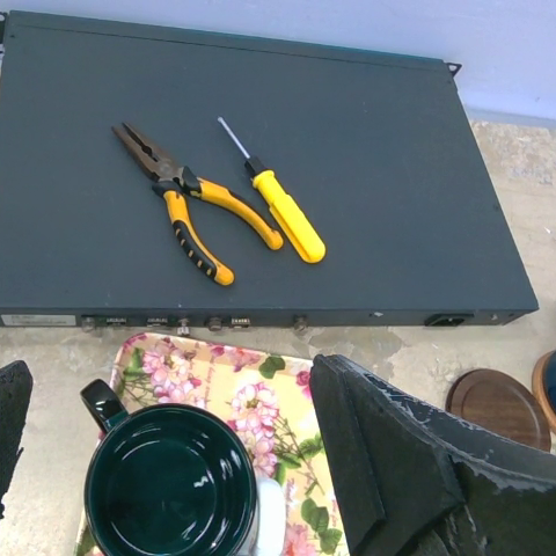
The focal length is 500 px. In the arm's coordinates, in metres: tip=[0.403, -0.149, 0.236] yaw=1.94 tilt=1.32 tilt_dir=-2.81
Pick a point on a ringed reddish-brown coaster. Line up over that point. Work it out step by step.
Ringed reddish-brown coaster: pixel (489, 400)
Going straight down, the gripper lands at: (136, 460)
Error right in the image ≈ 0.286 m
Error up in the image ≈ 0.059 m
Image right, in the arm's axes = (cos(yaw), sin(yaw)) = (cos(1.94), sin(1.94)) = (-0.361, 0.933)
Image up, in the arm's axes = (-sin(yaw), cos(yaw)) = (-0.933, -0.361)
Move = error right · image right + error up · image up = 0.286 · (-0.361, 0.933) + 0.059 · (-0.933, -0.361) = (-0.158, 0.246) m
Target = tip + move = (0.403, -0.149) + (-0.158, 0.246) = (0.245, 0.097) m
Distance to move = √((-0.158)² + 0.246²) = 0.292 m
Lined up before the move (within 0.02 m)? 0.292 ≥ 0.02, so no
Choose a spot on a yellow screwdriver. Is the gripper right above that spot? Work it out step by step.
Yellow screwdriver: pixel (285, 209)
Going straight down, the gripper lands at: (136, 460)
Error right in the image ≈ 0.099 m
Error up in the image ≈ 0.183 m
Image right, in the arm's axes = (cos(yaw), sin(yaw)) = (cos(1.94), sin(1.94)) = (-0.361, 0.933)
Image up, in the arm's axes = (-sin(yaw), cos(yaw)) = (-0.933, -0.361)
Move = error right · image right + error up · image up = 0.099 · (-0.361, 0.933) + 0.183 · (-0.933, -0.361) = (-0.206, 0.026) m
Target = tip + move = (0.403, -0.149) + (-0.206, 0.026) = (0.197, -0.123) m
Distance to move = √((-0.206)² + 0.026²) = 0.208 m
Lined up (within 0.02 m)? 0.208 ≥ 0.02, so no
